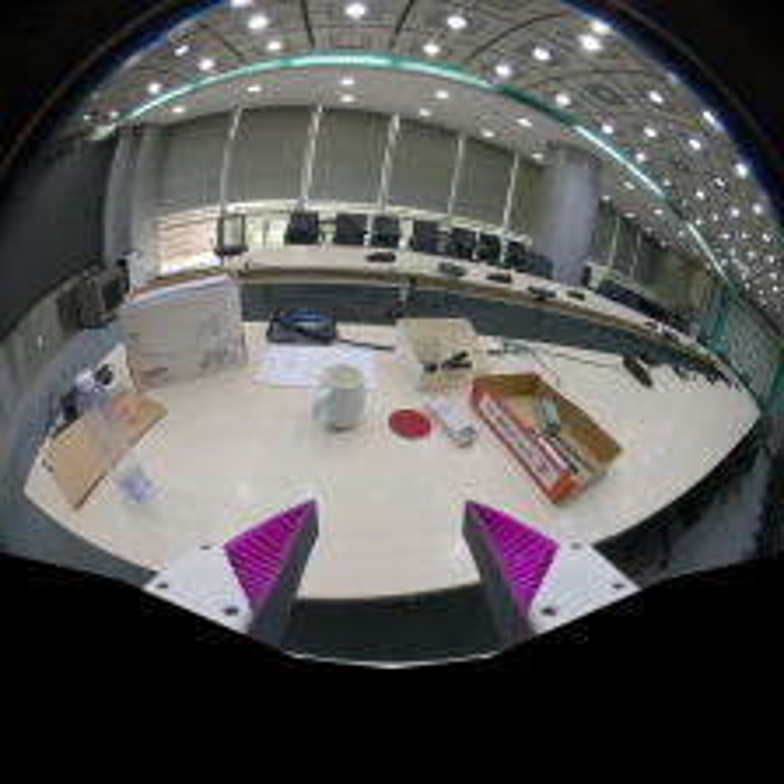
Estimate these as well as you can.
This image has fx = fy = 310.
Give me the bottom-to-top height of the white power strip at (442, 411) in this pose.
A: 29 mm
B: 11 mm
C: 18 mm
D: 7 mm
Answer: A
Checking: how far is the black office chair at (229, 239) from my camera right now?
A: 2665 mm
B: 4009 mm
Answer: B
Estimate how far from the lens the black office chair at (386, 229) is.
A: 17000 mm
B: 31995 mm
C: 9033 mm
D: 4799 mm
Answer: D
